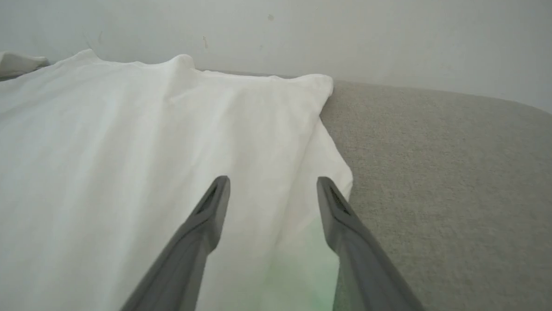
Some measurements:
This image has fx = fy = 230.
Prompt: What's the z-distance of the pale wall at (395, 33) from the camera? Answer in a sentence.
Response: As far as I can tell, the pale wall at (395, 33) is 14.5 inches from the camera.

Prompt: What's the distance from my viewpoint to the point at (509, 207)? Answer in a sentence.
Response: Looking through the camera, the point at (509, 207) is about 5.8 inches away.

Prompt: Give the depth of the point at (281, 49) relative to the camera. Answer in a sentence.
Response: The point at (281, 49) has a depth from the camera of 16.3 inches.

Prompt: does the point at (441, 284) exceed 1.7 inches in distance from the camera
Return a boolean.
Response: True

Prompt: How far from the camera would you say the point at (36, 68) is? Answer in a sentence.
Response: Looking through the camera, the point at (36, 68) is about 12.1 inches away.

